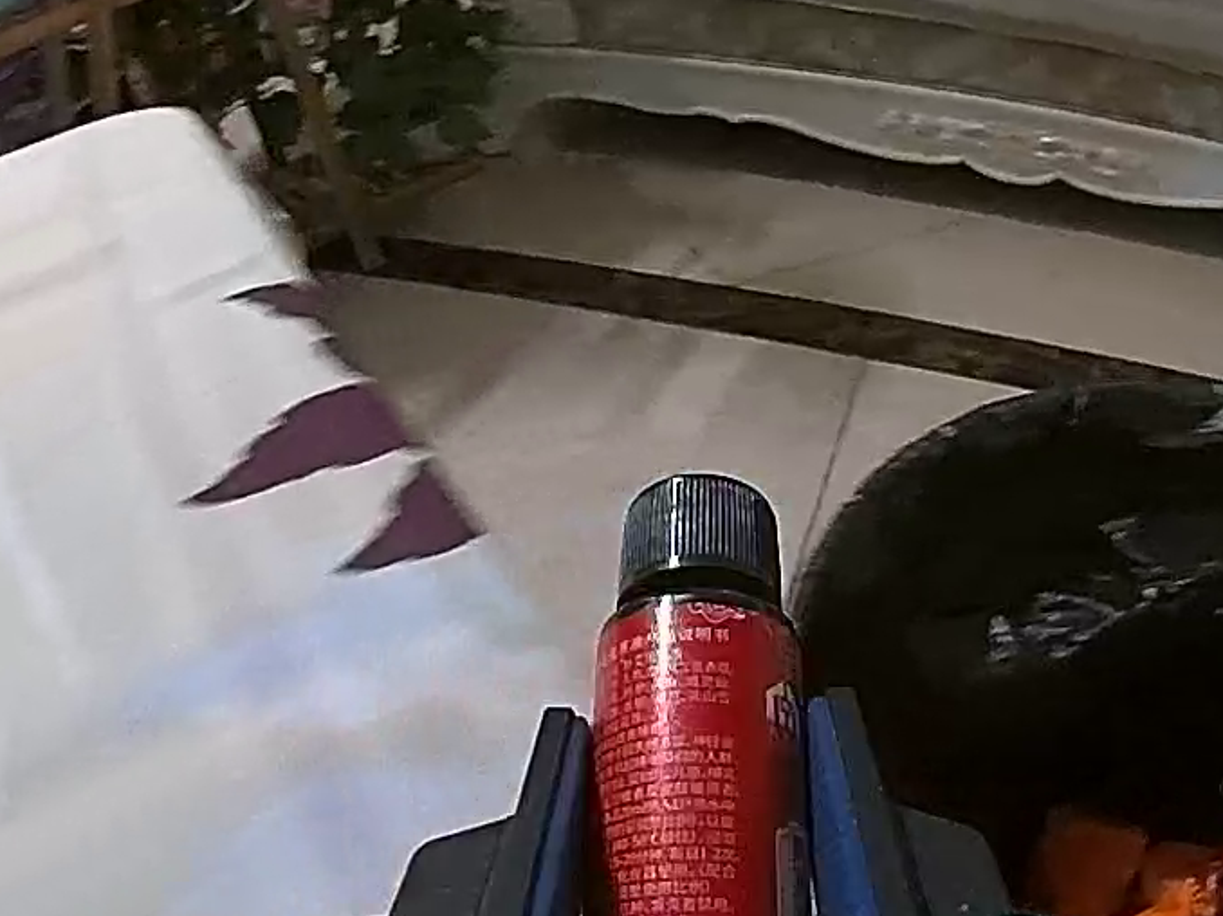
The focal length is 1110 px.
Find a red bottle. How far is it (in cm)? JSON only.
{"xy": [691, 839], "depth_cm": 10.3}
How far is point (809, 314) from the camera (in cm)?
136.1
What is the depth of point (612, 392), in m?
1.257
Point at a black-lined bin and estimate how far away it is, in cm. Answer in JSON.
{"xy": [1130, 558], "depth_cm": 33.9}
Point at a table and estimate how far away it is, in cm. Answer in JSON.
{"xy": [53, 520], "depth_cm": 21.7}
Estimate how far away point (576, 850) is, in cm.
10.1
